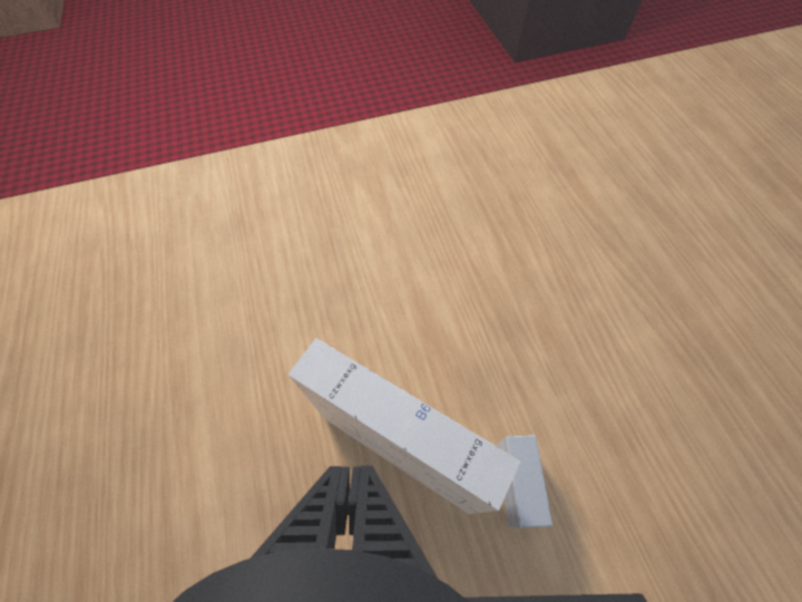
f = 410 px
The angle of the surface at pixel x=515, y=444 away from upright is 89°.
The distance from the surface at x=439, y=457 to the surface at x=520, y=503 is 102 millimeters.
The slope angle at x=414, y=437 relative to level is 0°.
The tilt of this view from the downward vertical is 28°.
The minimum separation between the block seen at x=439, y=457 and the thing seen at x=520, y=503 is 14 millimeters.
